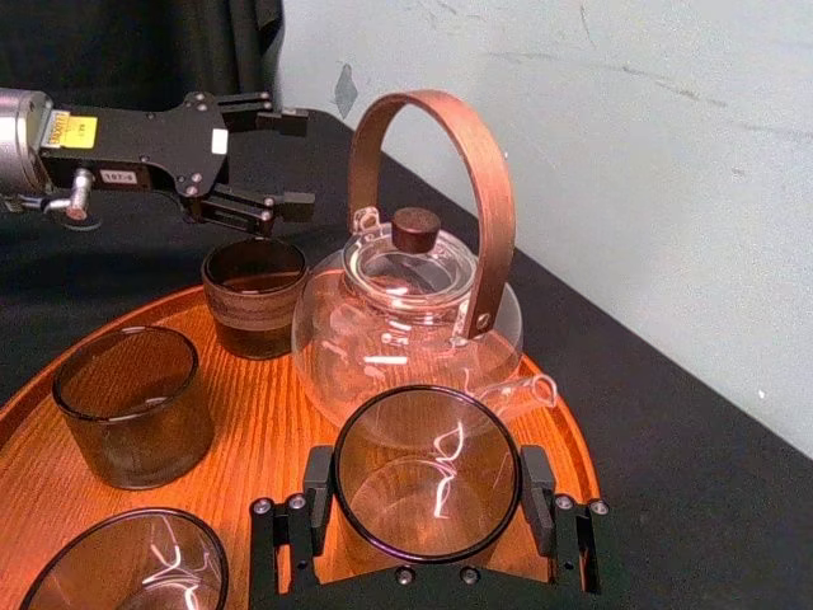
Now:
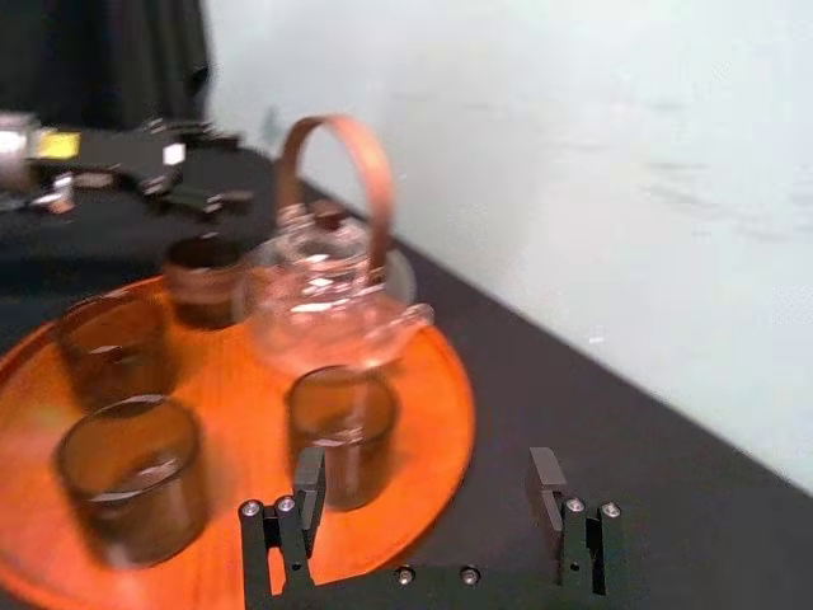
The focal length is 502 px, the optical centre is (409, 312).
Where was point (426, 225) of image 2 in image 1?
[529, 217]
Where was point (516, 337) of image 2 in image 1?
[650, 382]
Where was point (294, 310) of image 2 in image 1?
[363, 361]
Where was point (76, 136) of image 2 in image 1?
[94, 121]
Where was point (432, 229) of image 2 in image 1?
[537, 223]
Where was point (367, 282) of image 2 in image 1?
[466, 332]
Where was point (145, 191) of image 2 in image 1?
[182, 192]
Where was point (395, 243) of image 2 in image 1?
hidden
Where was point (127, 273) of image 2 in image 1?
[175, 274]
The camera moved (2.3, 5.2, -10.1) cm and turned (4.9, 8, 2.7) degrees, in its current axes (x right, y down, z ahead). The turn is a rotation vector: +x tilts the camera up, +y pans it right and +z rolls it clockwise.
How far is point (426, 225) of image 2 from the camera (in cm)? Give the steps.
Same point in image 1: (529, 217)
Lens distortion: small
With the camera's turn undone = (529, 217) rotated by (-4.9, -8, -2.7) degrees = (452, 259)
Disparity in y = 259 − 225 = 34 px
Pixels from centre = 259 − 312 = -53 px
Depth = (focal length × move down − pixels from centre × move ahead) / disparity = (502 × 5.2 − (-53) × (-10.1)) / 34 = (2610.4 − 535.3) / 34 = 2075.1 / 34 = 61.0 cm
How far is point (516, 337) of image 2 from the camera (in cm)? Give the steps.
Same point in image 1: (650, 382)
Lens distortion: small
With the camera's turn undone = (650, 382) rotated by (-4.9, -8, -2.7) degrees = (575, 412)
Disparity in y = 412 − 337 = 75 px
Pixels from centre = 412 − 312 = 100 px
Depth = (focal length × move down − pixels from centre × move ahead) / disparity = (502 × 5.2 − 100 × (-10.1)) / 75 = (2610.4 − (-1010)) / 75 = 3620.4 / 75 = 48.3 cm
